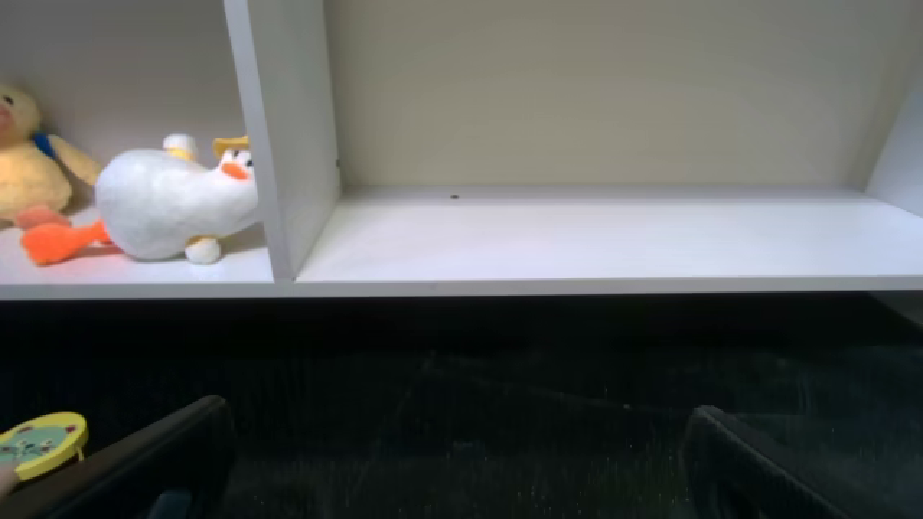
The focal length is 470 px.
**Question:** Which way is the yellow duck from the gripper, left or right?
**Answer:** left

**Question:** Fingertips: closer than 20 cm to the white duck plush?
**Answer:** No.

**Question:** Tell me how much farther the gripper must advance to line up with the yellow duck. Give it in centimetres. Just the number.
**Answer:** 27.9

